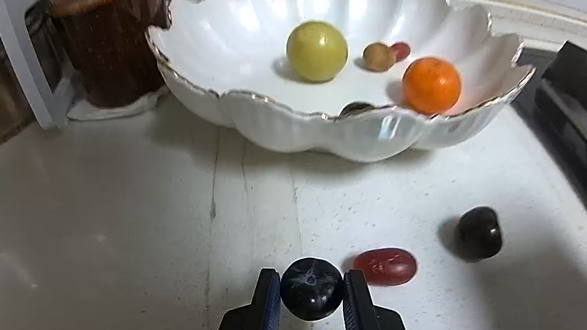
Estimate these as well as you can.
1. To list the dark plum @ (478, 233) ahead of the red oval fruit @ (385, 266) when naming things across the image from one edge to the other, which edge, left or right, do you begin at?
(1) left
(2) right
2
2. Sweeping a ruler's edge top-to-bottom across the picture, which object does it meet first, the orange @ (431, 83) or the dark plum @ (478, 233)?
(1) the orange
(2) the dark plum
1
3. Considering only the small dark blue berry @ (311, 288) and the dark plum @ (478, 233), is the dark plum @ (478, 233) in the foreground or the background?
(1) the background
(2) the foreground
1
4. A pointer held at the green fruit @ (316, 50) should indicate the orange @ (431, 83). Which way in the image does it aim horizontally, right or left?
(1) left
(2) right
2
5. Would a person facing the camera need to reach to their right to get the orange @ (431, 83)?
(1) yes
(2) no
2
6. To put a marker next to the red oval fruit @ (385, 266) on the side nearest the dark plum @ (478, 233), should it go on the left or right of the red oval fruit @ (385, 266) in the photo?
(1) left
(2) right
2
